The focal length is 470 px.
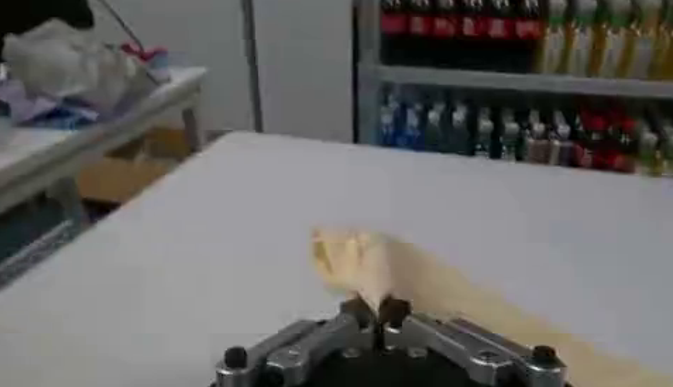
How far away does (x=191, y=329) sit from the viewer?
1.204 feet

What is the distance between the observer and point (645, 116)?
136.2cm

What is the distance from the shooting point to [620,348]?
1.111 ft

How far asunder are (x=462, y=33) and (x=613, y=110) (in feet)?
1.65

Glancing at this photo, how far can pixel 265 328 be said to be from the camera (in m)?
0.37

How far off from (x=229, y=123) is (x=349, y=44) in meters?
0.71

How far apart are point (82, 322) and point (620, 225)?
1.698ft

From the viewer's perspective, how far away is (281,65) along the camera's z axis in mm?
2059

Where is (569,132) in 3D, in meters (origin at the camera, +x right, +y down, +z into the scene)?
(0.656, -0.173, 1.292)

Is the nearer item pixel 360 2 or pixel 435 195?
pixel 435 195

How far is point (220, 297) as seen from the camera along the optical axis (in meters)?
0.40

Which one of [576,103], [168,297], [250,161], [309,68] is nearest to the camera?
[168,297]

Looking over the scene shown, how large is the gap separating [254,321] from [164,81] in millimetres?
786

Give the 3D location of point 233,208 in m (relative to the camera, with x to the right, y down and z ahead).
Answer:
(-0.116, 0.017, 0.530)

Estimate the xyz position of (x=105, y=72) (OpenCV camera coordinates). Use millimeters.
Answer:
(-400, -209, 810)

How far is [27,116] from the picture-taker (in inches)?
30.58

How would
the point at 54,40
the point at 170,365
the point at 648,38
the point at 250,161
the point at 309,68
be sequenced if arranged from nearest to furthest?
the point at 170,365 < the point at 250,161 < the point at 54,40 < the point at 648,38 < the point at 309,68

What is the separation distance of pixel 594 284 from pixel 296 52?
1.80 meters

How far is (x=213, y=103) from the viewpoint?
2238mm

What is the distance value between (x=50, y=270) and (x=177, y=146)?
1971 millimetres

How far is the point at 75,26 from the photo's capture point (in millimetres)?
1092

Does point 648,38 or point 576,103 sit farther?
point 576,103

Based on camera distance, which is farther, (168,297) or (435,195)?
(435,195)
